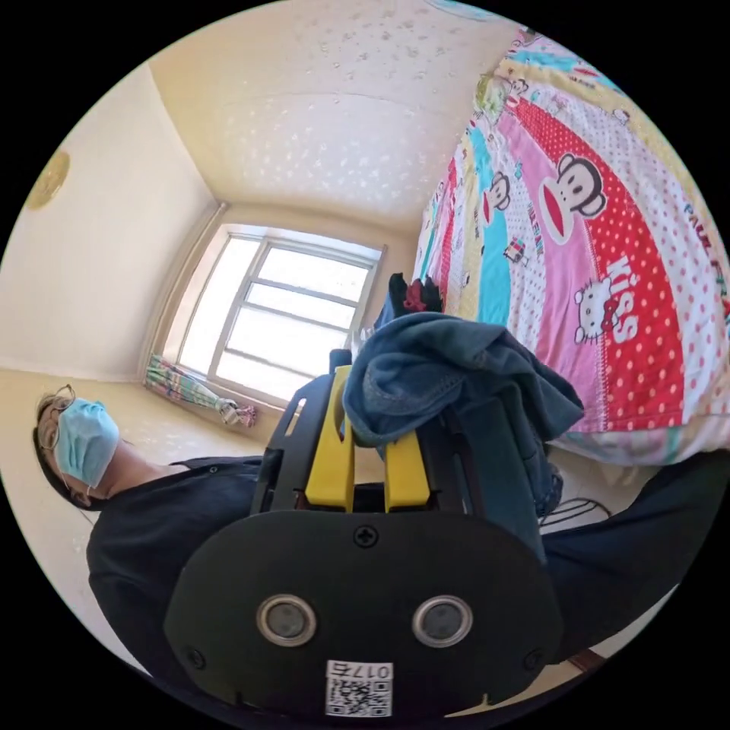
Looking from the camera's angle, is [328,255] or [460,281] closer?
[460,281]

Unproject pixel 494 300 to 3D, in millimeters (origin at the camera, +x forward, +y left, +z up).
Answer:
(444, -314, 177)

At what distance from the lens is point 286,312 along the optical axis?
210.4 cm

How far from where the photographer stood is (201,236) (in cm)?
180.5

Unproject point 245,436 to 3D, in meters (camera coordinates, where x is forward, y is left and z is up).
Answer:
(1.714, 1.092, -0.572)

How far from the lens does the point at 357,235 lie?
6.614ft

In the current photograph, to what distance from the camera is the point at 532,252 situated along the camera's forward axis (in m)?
0.321

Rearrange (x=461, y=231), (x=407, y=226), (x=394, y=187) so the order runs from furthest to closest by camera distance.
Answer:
(x=407, y=226), (x=394, y=187), (x=461, y=231)

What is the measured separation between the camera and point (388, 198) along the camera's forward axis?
1.608 m

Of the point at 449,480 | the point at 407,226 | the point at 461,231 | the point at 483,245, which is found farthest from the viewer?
the point at 407,226

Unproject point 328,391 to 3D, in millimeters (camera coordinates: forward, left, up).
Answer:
(99, 17, -9)

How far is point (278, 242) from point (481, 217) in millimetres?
2390

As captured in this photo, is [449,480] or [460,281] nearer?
[449,480]

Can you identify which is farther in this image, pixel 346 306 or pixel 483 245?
pixel 346 306

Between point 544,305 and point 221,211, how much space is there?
10.741 ft

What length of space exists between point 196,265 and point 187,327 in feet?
2.441

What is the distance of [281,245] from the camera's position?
2.172m

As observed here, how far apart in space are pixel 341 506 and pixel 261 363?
89.34 inches

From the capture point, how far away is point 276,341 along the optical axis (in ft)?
6.876

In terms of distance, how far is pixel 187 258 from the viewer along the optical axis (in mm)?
1779

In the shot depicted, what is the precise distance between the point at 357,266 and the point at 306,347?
1.099 m

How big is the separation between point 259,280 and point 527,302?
99.41 inches

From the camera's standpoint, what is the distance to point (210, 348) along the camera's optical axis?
2.052 m
